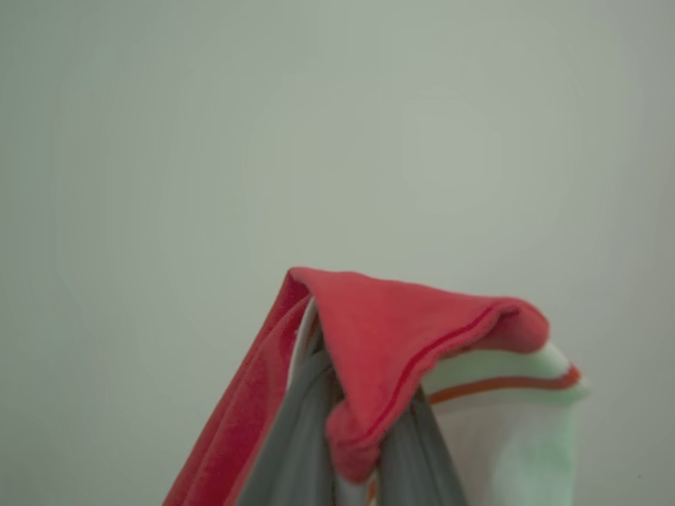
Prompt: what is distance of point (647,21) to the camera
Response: 0.538 m

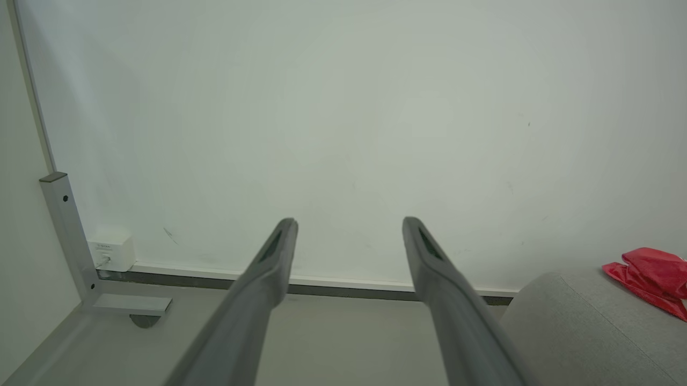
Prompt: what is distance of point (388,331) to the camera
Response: 0.750 m

